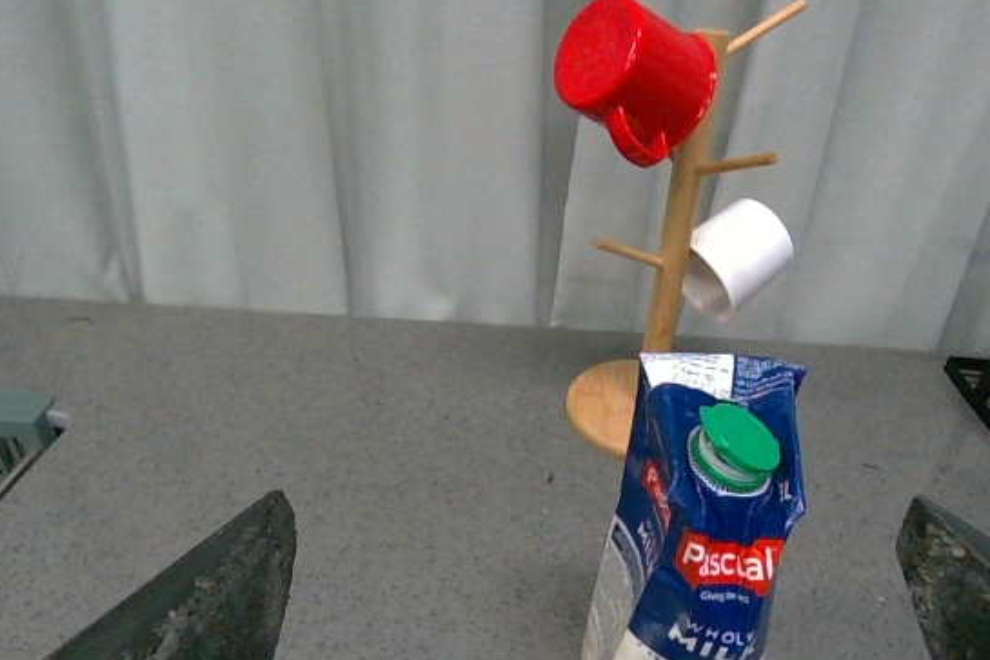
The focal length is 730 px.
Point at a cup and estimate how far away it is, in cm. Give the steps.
Pixel: (740, 248)
Edges: (687, 297), (775, 215)
Size in pixels = √((775 - 687)² + (297 - 215)²) = 120 px
Real size ≈ 8.6 cm
Distance = focal length × real size / size in pixels = 730 × 8.6 / 120 = 52.3 cm
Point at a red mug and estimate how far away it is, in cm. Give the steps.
Pixel: (636, 75)
Edges: (576, 18), (695, 125)
Size in pixels = √((695 - 576)² + (125 - 18)²) = 160 px
Real size ≈ 9.2 cm
Distance = focal length × real size / size in pixels = 730 × 9.2 / 160 = 42.0 cm
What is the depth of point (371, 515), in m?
0.487
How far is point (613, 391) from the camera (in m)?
0.605
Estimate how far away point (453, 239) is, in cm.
66.8
